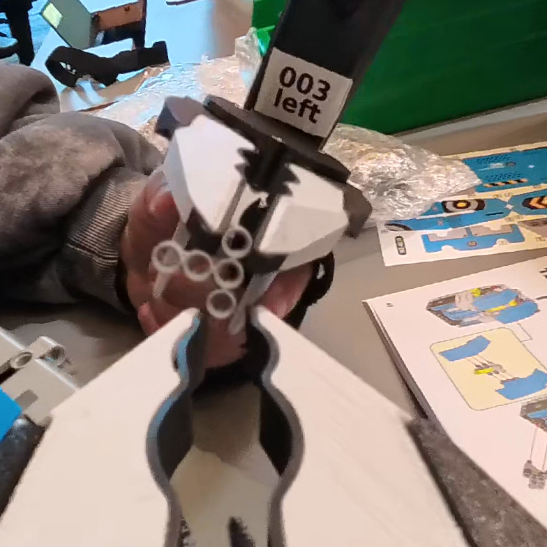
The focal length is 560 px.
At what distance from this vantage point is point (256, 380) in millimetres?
128

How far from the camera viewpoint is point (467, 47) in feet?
1.550

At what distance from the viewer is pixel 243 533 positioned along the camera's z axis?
0.221m

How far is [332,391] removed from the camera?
0.101m

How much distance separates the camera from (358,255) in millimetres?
376

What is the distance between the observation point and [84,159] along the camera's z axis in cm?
33.4

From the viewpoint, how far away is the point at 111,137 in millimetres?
357

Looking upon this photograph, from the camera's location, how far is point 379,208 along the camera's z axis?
363mm
